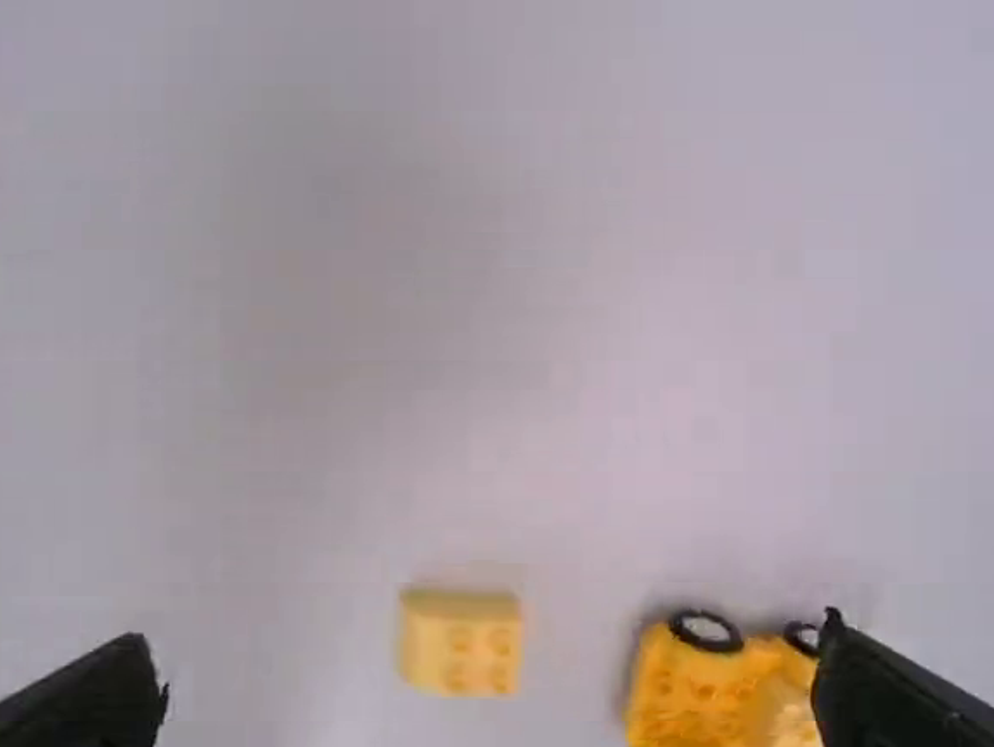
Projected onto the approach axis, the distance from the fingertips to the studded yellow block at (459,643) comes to 12.2cm.
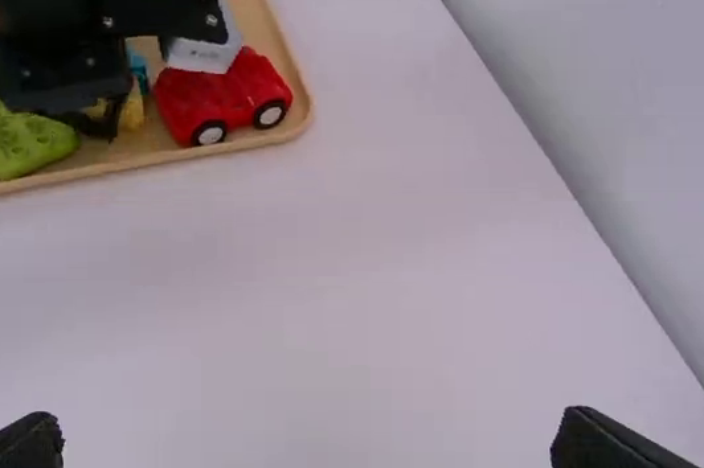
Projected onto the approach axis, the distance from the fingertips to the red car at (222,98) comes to 30.4cm.
